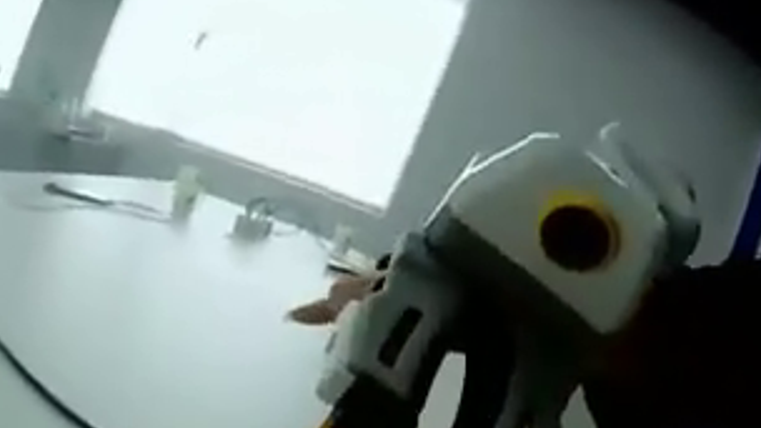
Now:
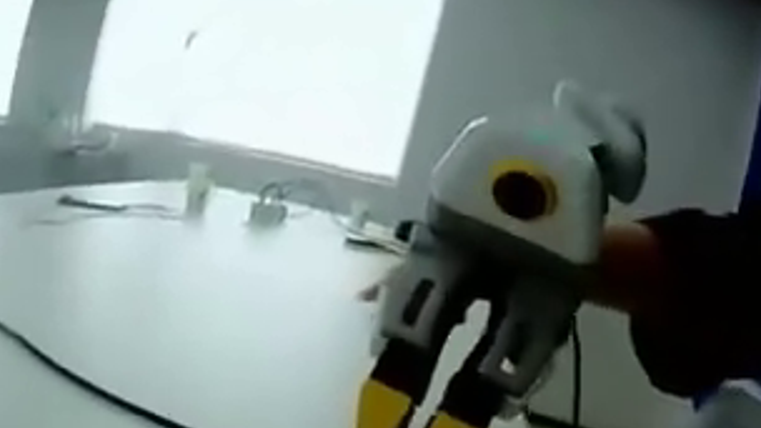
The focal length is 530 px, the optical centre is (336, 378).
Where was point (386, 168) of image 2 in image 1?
[376, 198]
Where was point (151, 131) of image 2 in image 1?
[147, 127]
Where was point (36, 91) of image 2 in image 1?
[40, 69]
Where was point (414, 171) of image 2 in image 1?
[404, 204]
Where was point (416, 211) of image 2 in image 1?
[397, 246]
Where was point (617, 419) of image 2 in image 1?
out of view
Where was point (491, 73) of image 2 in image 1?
[494, 116]
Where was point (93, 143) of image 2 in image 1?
[89, 131]
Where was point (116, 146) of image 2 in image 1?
[111, 137]
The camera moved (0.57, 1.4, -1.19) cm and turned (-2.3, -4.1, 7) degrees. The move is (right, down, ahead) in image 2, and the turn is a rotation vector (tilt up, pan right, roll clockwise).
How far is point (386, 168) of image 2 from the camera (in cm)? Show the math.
Same point in image 1: (376, 198)
Lens distortion: too large to triangulate
Depth by eye ~ 236.3 cm
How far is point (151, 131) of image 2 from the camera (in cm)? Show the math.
Same point in image 1: (147, 127)
Lens distortion: too large to triangulate
Depth by eye ~ 252.8 cm
